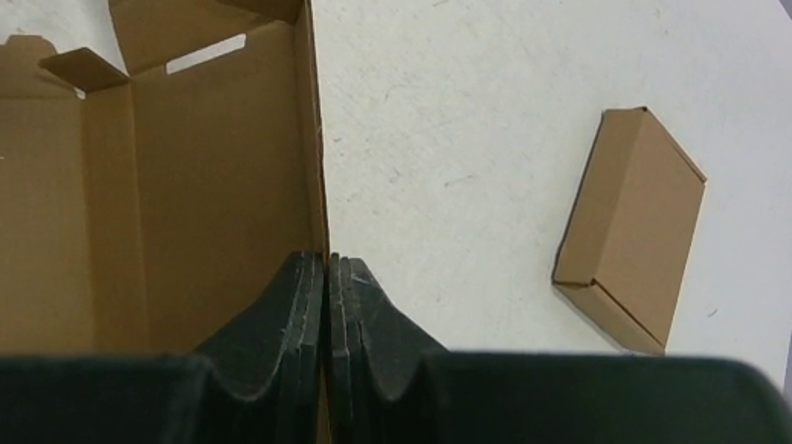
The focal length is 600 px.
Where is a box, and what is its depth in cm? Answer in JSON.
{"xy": [623, 257], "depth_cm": 34.6}
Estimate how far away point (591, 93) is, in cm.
39.5
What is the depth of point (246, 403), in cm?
4.0
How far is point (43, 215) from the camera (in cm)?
20.8
